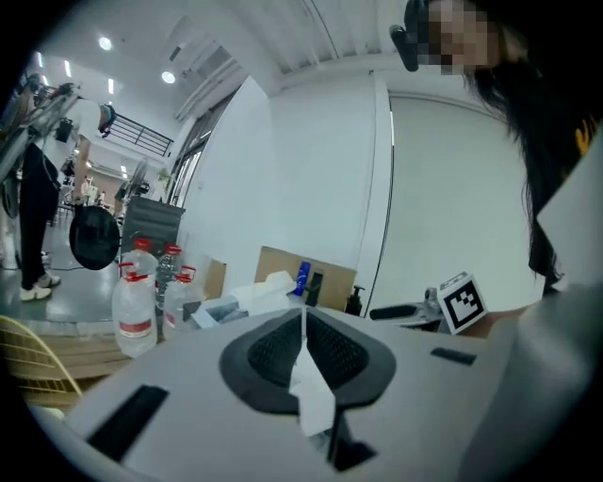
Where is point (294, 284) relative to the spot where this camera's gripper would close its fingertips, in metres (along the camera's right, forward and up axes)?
(-0.044, 0.592, -0.186)

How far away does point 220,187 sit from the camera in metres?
1.313

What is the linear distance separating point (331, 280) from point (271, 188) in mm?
740

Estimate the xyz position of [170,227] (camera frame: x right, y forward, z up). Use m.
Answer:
(-1.140, 0.967, 0.093)

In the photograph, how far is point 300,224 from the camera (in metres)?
0.843

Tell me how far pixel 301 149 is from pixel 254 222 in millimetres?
637

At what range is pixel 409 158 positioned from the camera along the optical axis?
0.761 meters

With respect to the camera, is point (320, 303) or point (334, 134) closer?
point (320, 303)

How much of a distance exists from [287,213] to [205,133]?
4102 millimetres

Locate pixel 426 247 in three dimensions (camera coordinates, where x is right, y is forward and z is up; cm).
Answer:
(73.1, 67.2, -5.4)

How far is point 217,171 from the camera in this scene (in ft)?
4.635

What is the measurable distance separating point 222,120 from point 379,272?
2.936 metres

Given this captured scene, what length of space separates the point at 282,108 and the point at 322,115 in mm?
533

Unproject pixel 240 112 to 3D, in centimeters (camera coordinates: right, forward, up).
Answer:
(-84.5, 149.3, 175.2)

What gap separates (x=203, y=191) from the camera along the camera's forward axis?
1.494 m

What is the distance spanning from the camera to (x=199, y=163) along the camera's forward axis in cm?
172.6

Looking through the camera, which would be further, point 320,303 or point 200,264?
point 200,264

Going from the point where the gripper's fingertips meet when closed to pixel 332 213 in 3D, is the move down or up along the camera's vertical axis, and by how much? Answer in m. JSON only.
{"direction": "up", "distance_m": 0.191}

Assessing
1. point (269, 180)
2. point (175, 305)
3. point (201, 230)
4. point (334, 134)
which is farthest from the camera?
point (201, 230)

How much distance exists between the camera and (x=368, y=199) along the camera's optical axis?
0.681 meters

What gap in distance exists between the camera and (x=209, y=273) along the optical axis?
3.652ft

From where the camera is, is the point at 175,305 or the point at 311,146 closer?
the point at 175,305

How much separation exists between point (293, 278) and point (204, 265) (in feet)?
2.836

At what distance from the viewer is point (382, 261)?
0.770 meters

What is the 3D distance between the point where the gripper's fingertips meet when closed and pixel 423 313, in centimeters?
20.8

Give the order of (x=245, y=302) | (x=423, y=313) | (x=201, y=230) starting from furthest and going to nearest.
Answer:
1. (x=201, y=230)
2. (x=245, y=302)
3. (x=423, y=313)

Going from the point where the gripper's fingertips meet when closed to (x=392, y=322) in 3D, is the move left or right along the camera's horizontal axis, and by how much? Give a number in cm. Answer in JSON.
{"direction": "right", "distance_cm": 13.5}
